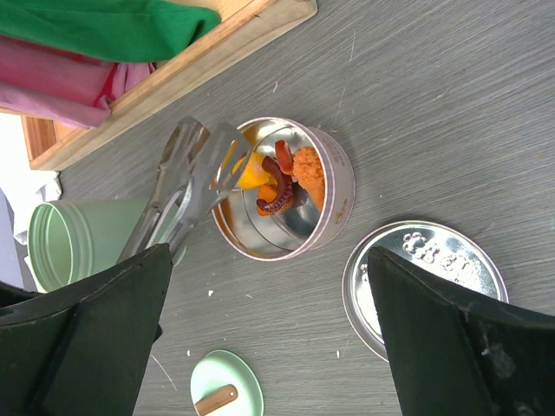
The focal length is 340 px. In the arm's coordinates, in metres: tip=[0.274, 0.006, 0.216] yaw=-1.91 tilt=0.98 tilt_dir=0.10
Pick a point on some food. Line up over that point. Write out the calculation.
Food: at (307, 165)
Spot straight below the gripper: (388, 226)
Gap right in the image ≈ -0.056 m
Gap up in the image ≈ 0.056 m
Image right, in the arm's axes = (cos(yaw), sin(yaw)) = (cos(-1.91), sin(-1.91)) = (-0.333, -0.943)
Image up, in the arm's axes = (-sin(yaw), cos(yaw)) = (0.943, -0.333)
Move = gap right × image right + gap up × image up = -0.056 × (-0.333, -0.943) + 0.056 × (0.943, -0.333) = (0.071, 0.034) m
Goal = tip + move = (0.274, 0.006) + (0.071, 0.034) = (0.345, 0.040) m
Length of the move = √(0.071² + 0.034²) = 0.079 m
Lined up to begin with (within 0.02 m)? 0.079 ≥ 0.02, so no
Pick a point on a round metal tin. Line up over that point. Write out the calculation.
Round metal tin: at (438, 249)
Spot straight below the gripper: (388, 226)
Gap right in the image ≈ 0.044 m
Gap up in the image ≈ -0.019 m
Image right, in the arm's axes = (cos(yaw), sin(yaw)) = (cos(-1.91), sin(-1.91)) = (-0.333, -0.943)
Image up, in the arm's axes = (-sin(yaw), cos(yaw)) = (0.943, -0.333)
Move = gap right × image right + gap up × image up = 0.044 × (-0.333, -0.943) + (-0.019) × (0.943, -0.333) = (-0.033, -0.035) m
Goal = tip + move = (0.274, 0.006) + (-0.033, -0.035) = (0.241, -0.029) m
Length of the move = √((-0.033)² + (-0.035)²) = 0.048 m
Lined up to begin with (within 0.02 m)? 0.048 ≥ 0.02, so no
